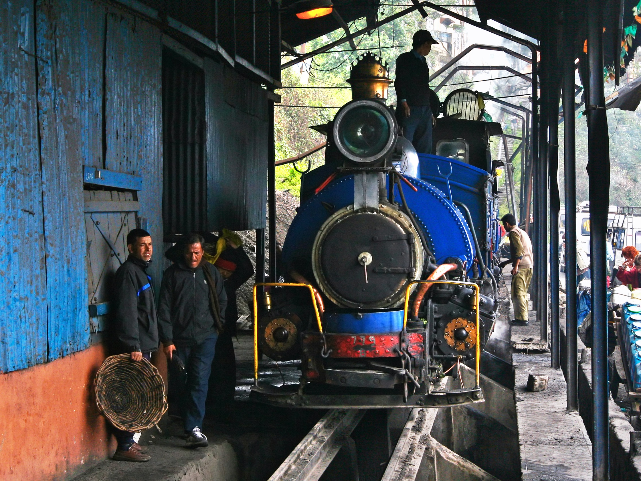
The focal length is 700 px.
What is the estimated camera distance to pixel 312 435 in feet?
18.7

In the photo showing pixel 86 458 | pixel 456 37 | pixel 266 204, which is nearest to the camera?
pixel 86 458

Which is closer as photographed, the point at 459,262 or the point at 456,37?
the point at 459,262

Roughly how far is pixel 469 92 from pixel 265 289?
5.76 m

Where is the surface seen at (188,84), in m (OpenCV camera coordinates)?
(-1.39, -1.64, 7.40)

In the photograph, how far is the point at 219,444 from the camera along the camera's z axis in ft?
19.4

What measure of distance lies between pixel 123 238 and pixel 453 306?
9.17 feet

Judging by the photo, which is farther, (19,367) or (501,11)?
(501,11)

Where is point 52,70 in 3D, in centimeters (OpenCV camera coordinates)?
(-179, -114, 474)

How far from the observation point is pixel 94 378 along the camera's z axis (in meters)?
5.27

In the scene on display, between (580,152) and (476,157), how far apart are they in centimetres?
3837

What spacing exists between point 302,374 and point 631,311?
4.63m

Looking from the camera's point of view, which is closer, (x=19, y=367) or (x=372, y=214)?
(x=19, y=367)

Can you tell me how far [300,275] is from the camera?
6146mm

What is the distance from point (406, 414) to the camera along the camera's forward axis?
7.18 meters

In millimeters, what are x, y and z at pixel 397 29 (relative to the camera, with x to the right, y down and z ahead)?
(3957, -10783, 35666)

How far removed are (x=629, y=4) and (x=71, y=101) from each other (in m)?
5.75

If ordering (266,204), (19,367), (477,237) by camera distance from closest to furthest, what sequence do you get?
(19,367), (477,237), (266,204)

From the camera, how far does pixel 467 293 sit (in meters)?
5.92

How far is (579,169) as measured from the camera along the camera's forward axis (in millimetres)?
43223

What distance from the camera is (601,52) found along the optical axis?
4.91 metres

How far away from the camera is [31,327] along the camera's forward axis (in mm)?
4506

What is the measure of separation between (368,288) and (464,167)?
2.23 meters
